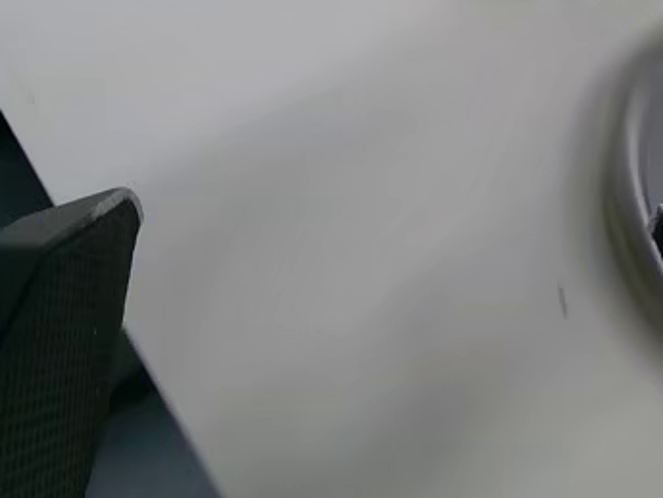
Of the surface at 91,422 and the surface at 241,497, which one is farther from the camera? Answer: That's the surface at 241,497.
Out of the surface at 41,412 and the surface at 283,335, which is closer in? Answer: The surface at 41,412 is closer.
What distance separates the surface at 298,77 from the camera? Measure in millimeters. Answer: Close to 176 millimeters.
